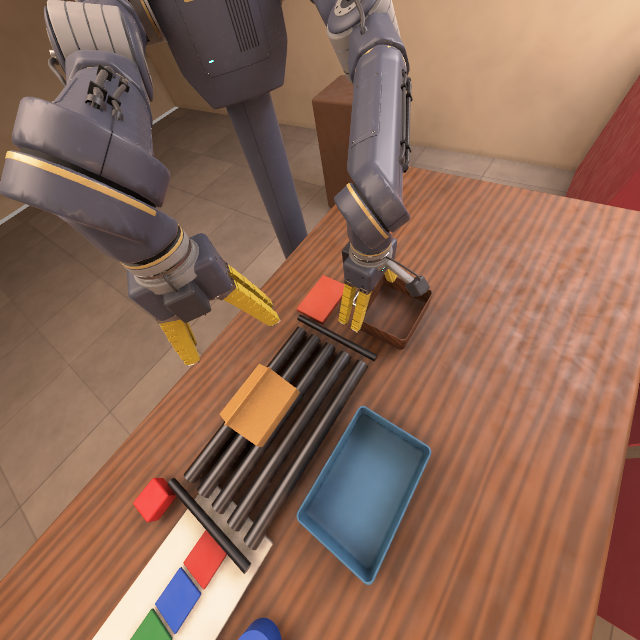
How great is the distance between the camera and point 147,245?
21.9cm

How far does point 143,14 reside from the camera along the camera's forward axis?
0.60 m

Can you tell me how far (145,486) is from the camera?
51.5 centimetres

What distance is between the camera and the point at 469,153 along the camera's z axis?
216.3cm

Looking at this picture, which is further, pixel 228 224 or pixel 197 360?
pixel 228 224

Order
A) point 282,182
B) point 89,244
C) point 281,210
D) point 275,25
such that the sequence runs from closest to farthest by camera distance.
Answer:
point 275,25
point 282,182
point 281,210
point 89,244

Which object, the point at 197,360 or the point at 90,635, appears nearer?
the point at 197,360

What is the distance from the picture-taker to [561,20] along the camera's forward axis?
4.705 ft

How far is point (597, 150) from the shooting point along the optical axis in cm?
149.8

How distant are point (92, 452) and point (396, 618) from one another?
1716mm

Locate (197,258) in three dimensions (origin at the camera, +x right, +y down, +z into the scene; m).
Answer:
(-0.123, -0.062, 0.267)

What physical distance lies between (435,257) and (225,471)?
668 mm

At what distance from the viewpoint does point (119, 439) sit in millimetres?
1434

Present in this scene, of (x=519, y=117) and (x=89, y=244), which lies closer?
(x=519, y=117)

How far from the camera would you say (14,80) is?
2.63 metres

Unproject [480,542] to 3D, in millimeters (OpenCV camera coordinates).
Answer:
(240, 333, 397)

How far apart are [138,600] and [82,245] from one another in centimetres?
296.9

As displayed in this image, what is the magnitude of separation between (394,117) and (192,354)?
0.41 meters

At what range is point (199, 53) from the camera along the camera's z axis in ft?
2.18

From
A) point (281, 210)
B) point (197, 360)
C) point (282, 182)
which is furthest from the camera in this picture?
point (281, 210)

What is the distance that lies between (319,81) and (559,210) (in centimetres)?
261.4

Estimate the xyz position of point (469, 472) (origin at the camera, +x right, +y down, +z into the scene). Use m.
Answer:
(0.249, 0.254, 0.442)

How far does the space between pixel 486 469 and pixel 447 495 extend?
0.258 feet
